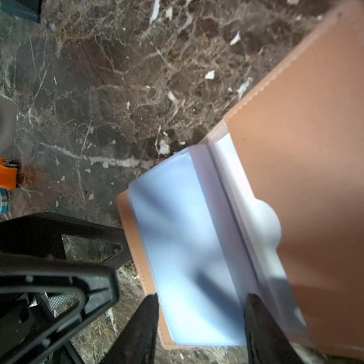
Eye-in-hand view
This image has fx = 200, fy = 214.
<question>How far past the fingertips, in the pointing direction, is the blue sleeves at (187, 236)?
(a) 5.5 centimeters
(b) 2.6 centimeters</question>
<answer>(b) 2.6 centimeters</answer>
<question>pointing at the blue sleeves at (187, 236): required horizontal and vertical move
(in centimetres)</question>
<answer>0.5 centimeters left / 1.7 centimeters up.</answer>
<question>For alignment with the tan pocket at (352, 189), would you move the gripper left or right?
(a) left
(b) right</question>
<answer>(b) right</answer>
